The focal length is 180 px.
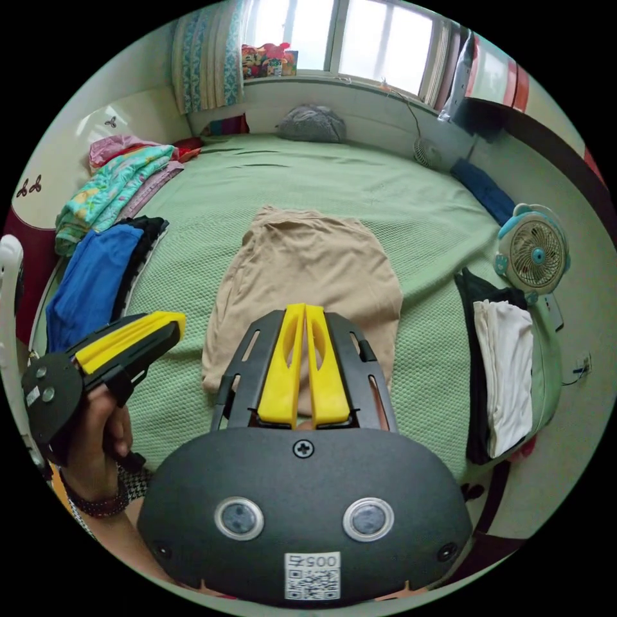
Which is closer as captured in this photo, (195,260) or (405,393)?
(405,393)

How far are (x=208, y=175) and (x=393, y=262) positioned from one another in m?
0.711

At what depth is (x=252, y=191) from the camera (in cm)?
41.4

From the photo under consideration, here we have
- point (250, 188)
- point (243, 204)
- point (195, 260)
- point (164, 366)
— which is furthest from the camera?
point (250, 188)

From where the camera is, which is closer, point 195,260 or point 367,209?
point 195,260

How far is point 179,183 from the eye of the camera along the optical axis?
0.473m

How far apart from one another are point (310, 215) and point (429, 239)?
1.003ft

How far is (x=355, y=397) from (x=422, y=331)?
0.256 metres

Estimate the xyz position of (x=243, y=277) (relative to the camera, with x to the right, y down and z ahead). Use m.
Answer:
(-0.105, -0.054, 0.268)

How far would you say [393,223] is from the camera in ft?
1.241

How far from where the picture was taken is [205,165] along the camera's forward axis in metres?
0.553

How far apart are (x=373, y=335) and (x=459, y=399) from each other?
0.192 metres

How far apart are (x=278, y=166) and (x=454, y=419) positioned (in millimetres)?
854

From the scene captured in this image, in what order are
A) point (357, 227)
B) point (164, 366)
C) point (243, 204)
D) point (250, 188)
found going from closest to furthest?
1. point (164, 366)
2. point (357, 227)
3. point (243, 204)
4. point (250, 188)

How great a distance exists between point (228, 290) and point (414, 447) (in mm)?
284

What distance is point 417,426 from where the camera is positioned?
19.7cm

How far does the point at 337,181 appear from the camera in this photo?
488 millimetres

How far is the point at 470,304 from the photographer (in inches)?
10.85

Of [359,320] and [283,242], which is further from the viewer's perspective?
[283,242]

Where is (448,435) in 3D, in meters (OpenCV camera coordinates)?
(0.212, 0.190, 0.185)

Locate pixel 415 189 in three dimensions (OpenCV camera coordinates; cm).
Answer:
(42.0, -48.7, 54.6)

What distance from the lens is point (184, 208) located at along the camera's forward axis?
0.381m

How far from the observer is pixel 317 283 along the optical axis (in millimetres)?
276
